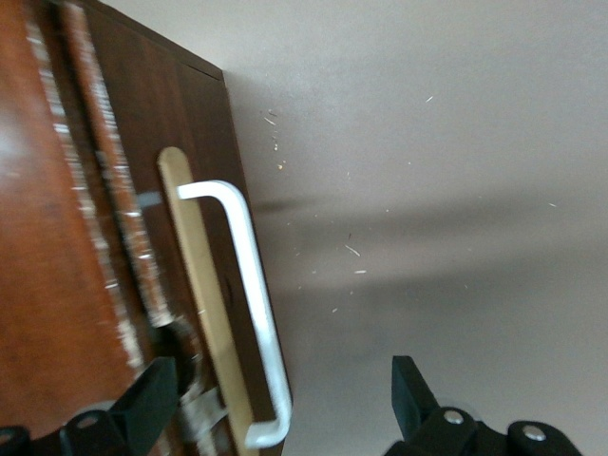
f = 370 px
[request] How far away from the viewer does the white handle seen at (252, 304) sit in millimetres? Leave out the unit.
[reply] 204
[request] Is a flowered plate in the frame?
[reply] no
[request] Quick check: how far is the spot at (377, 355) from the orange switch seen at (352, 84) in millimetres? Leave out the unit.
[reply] orange switch not found
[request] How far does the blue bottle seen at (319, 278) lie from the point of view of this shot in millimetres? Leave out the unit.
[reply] can't see any blue bottle
